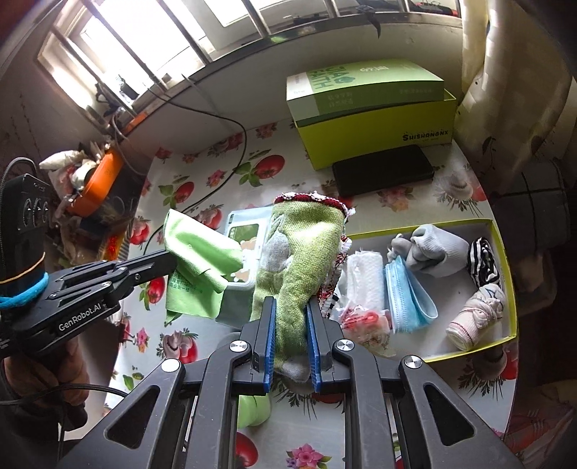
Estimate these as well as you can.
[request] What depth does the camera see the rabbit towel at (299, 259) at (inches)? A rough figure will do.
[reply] 5 inches
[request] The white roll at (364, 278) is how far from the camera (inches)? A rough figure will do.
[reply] 9 inches
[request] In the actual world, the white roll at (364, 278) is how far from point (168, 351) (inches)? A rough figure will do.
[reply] 14 inches
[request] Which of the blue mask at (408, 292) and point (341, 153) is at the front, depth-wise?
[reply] The blue mask at (408, 292)
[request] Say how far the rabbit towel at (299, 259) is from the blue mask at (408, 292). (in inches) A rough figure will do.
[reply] 6 inches
